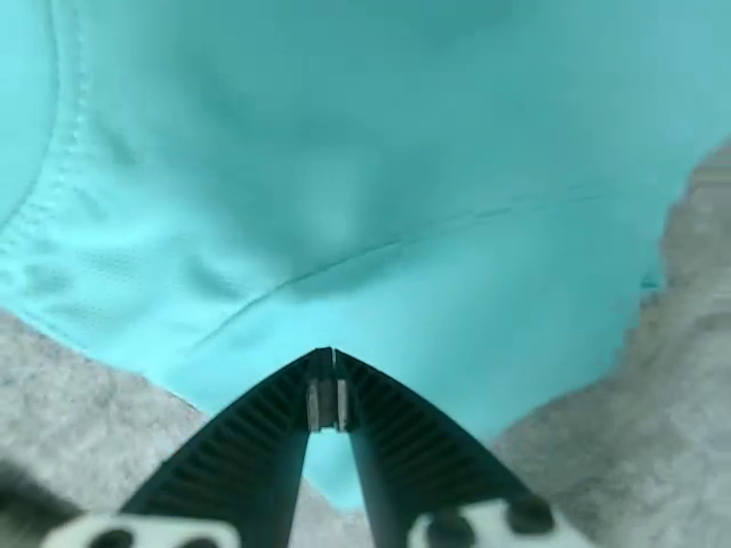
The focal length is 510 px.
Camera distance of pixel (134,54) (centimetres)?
11.4 centimetres.
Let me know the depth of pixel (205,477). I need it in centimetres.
8.7 centimetres.
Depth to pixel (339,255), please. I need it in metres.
0.141 metres.
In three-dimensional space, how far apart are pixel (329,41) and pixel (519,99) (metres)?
0.047 metres.
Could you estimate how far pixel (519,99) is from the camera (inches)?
4.9 inches.
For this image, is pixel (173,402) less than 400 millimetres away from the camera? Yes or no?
Yes.
